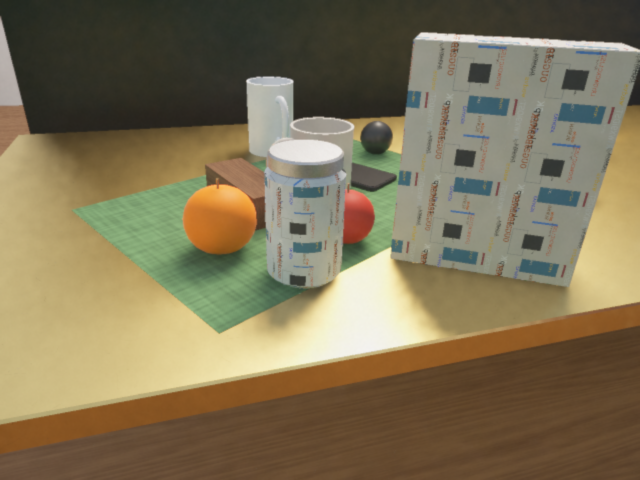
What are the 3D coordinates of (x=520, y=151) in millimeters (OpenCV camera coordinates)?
(173, -77, 423)

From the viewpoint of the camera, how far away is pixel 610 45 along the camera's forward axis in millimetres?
402

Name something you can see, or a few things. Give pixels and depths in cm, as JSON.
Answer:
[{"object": "mug", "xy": [268, 112], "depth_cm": 75.1}, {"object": "box", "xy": [507, 151], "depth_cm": 42.6}]

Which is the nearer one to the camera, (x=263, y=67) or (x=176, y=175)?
(x=176, y=175)

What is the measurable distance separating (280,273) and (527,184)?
0.234 meters

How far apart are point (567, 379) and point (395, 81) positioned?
86.0 cm

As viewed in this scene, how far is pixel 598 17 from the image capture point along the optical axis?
3.976 ft

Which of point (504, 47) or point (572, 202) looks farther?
point (572, 202)

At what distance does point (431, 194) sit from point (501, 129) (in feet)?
0.275

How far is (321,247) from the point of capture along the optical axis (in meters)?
0.429

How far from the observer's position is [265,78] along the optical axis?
31.19 inches

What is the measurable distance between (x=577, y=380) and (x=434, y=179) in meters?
1.042

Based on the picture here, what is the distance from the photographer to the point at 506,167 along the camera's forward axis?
1.417ft

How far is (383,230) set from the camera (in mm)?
563

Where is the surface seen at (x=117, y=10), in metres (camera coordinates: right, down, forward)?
(-0.379, -0.429, 0.913)

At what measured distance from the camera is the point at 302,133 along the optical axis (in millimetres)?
590

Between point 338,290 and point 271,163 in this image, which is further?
point 338,290

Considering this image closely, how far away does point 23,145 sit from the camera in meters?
0.803
